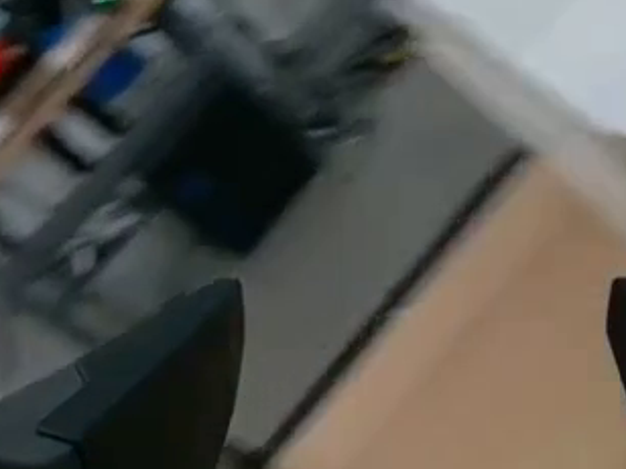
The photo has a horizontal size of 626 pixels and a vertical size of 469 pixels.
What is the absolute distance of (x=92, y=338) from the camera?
276.4cm

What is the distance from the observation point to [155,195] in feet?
7.638

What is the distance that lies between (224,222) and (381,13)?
4.024 feet

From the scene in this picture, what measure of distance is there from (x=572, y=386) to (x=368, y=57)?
106.06 inches

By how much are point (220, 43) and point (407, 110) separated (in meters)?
0.783

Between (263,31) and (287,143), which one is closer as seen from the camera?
(287,143)

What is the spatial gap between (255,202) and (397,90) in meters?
0.703

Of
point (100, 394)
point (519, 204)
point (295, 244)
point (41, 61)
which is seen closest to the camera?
point (100, 394)

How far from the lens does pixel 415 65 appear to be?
2.549m

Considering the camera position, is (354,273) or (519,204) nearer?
(519,204)

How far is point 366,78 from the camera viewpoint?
2759mm

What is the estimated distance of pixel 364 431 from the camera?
26.3 cm

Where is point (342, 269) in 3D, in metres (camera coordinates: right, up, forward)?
(0.096, -0.108, 2.091)

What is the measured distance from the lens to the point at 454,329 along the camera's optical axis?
0.261 metres

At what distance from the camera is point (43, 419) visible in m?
0.065

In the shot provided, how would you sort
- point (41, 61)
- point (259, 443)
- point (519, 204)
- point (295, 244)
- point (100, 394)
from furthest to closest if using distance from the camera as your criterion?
point (41, 61)
point (295, 244)
point (259, 443)
point (519, 204)
point (100, 394)

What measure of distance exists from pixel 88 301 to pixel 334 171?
4.717ft

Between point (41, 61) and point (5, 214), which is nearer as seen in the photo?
point (41, 61)

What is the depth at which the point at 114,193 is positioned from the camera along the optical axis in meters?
2.585

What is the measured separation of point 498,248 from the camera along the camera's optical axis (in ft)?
0.881

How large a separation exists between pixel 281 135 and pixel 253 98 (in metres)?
0.177

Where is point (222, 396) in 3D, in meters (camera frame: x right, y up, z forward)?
(-0.013, -0.023, 0.097)

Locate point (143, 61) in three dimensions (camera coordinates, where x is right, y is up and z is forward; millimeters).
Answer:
(-912, 937, 3590)
